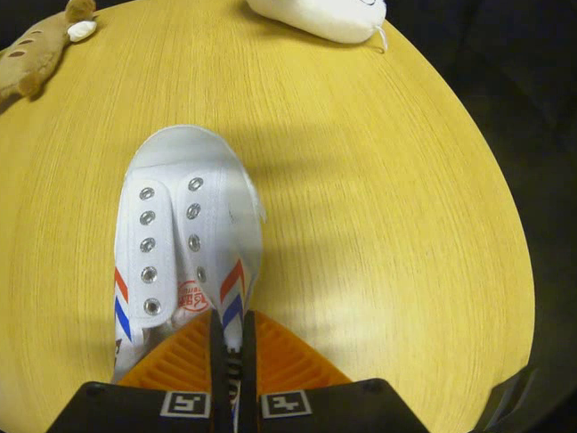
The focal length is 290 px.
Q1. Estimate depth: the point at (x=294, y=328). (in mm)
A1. I'd say 173 mm.

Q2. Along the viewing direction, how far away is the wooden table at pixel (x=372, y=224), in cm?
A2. Roughly 20.4 cm from the viewpoint.

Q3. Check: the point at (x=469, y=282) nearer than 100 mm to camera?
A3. nope

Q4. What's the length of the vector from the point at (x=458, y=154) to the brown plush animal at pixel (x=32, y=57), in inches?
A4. I get 20.2 in.

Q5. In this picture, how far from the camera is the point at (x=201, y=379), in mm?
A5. Maybe 83 mm.

